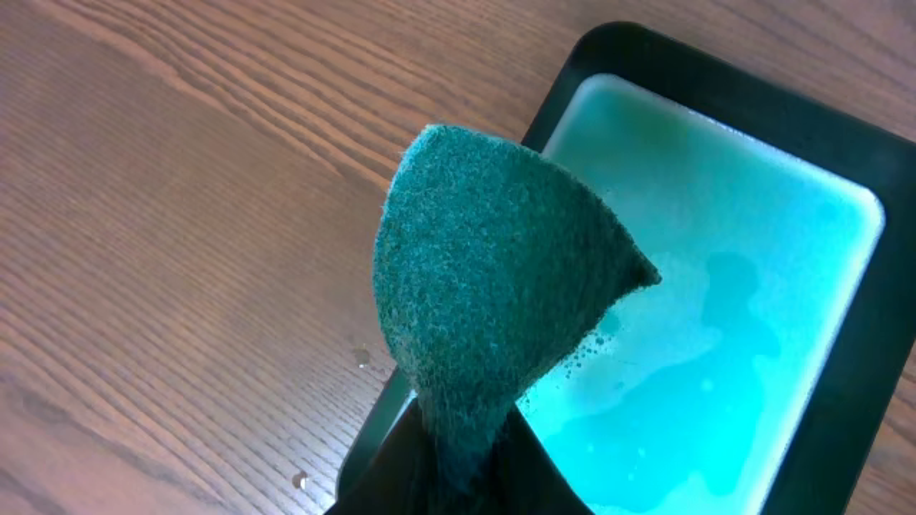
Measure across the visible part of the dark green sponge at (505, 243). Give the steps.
Physical size ≈ 4.4 cm
Opposite edges: (396, 361), (570, 174)
Apparent size = √((570 − 396)² + (361 − 174)²) = 255 px
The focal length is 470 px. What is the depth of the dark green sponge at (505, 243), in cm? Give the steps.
Depth = focal length × physical size / apparent size = 470 × 4.4 / 255 = 8.1 cm
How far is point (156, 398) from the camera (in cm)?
25.0
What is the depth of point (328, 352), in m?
0.248
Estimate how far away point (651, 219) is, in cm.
24.4
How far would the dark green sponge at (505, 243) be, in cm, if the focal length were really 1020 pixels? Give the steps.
Depth = focal length × physical size / apparent size = 1020 × 4.4 / 255 = 17.6 cm
